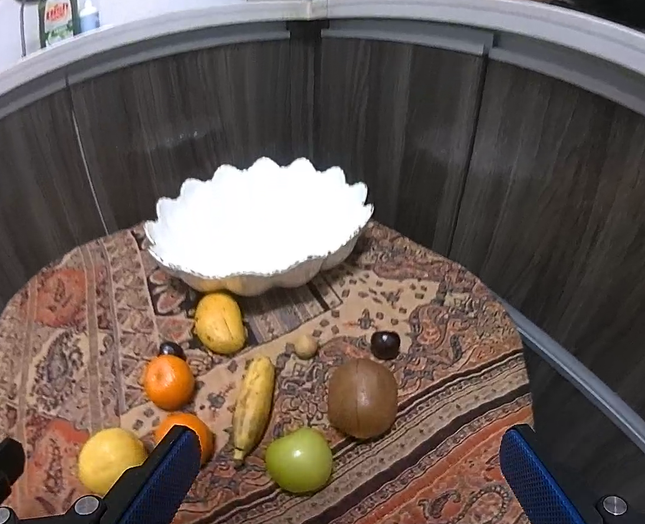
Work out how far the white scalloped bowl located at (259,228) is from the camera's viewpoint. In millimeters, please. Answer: Somewhere near 519 millimeters.
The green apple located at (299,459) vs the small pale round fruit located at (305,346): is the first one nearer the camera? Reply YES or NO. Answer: YES
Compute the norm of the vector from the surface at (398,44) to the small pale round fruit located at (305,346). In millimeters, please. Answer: Best guess: 429 millimeters.
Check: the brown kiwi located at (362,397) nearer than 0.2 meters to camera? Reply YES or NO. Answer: NO
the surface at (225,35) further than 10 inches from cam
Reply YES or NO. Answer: YES
